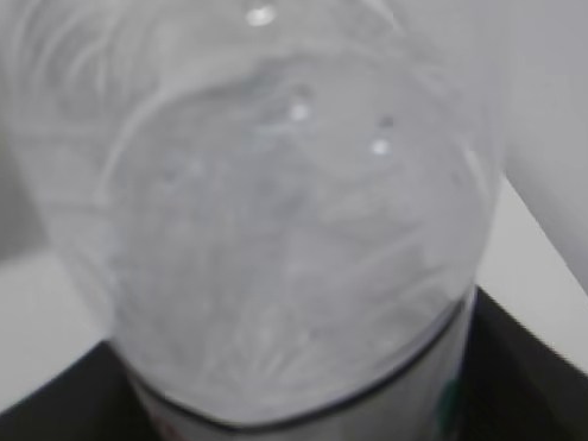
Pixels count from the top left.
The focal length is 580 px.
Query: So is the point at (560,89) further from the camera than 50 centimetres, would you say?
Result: No.
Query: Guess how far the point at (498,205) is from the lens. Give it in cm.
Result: About 36.1 centimetres.
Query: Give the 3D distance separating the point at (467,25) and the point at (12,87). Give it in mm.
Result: About 251 millimetres.
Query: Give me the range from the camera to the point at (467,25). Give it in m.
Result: About 0.346 metres.
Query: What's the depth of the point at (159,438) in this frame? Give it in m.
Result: About 0.096 metres.
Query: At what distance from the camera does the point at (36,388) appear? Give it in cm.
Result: About 21.0 centimetres.
